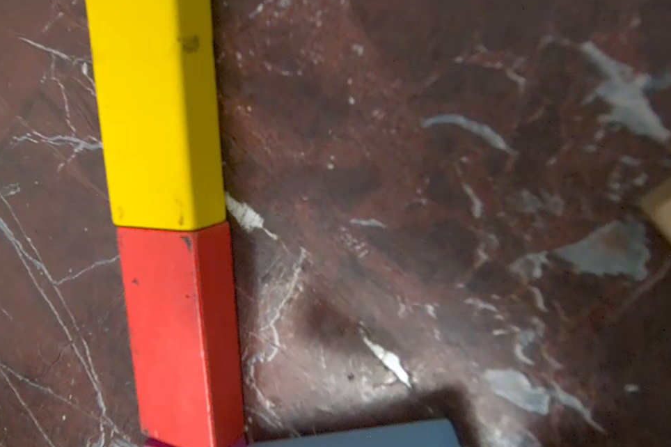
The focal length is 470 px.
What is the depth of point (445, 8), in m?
0.091
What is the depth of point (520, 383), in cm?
9.8
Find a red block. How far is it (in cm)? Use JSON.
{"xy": [177, 264], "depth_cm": 12.1}
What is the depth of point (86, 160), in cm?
15.3
